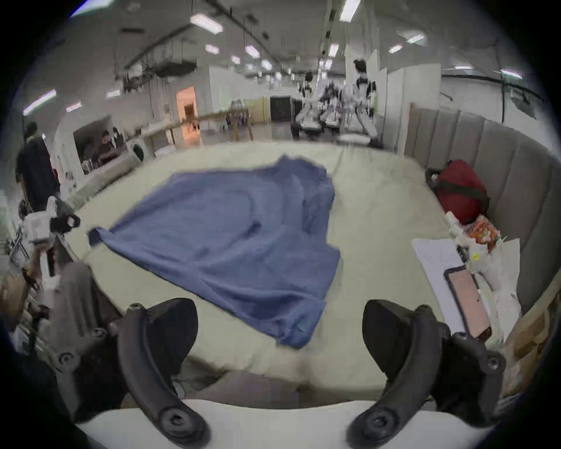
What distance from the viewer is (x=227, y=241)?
28.5cm

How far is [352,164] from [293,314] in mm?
632

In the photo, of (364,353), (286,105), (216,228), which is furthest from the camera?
(286,105)

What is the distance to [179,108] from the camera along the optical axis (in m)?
5.428

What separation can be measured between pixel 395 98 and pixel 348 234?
3739mm

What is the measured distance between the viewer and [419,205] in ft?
1.222

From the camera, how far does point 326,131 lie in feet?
13.455

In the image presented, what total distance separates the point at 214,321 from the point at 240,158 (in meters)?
0.700

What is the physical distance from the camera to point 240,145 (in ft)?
3.249

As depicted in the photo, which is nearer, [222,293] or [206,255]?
[222,293]

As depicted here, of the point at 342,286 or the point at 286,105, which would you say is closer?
the point at 342,286

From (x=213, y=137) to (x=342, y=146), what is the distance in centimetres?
612.9

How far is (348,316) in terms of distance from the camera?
18.3 centimetres

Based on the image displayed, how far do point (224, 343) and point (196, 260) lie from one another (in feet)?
0.461

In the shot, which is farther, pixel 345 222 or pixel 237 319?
pixel 345 222

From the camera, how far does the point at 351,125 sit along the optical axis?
13.038 ft

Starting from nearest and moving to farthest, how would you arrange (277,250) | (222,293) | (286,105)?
(222,293)
(277,250)
(286,105)

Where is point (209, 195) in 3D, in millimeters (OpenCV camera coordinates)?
(-198, -83, 433)

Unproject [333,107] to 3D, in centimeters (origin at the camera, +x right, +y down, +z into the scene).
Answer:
(150.3, -332.0, 378.2)

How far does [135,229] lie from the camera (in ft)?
1.061

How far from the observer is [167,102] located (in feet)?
16.271

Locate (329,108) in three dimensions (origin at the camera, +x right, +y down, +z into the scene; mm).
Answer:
(1402, -3358, 3878)

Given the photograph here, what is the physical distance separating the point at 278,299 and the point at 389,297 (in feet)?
0.530
